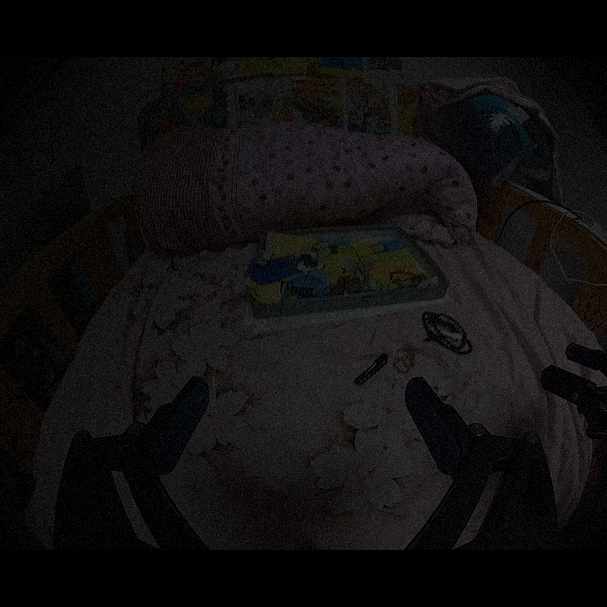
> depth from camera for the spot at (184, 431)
Around 7.7 centimeters.
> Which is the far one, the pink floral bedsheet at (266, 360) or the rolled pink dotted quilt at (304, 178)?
The rolled pink dotted quilt.
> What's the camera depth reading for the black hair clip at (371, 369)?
Around 28.8 centimeters.
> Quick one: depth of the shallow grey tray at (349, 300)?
Around 36.2 centimeters.
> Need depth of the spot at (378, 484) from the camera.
Around 17.5 centimeters.
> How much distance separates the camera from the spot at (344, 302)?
Around 36.4 centimeters.
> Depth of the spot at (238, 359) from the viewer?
Around 30.9 centimeters.
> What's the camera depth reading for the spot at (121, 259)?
Around 111.3 centimeters.
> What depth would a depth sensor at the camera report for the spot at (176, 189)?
Around 45.0 centimeters.
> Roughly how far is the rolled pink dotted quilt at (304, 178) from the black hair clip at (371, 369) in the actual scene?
Around 41.7 centimeters.
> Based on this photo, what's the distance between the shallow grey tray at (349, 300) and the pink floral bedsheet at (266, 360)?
Around 15.9 centimeters.
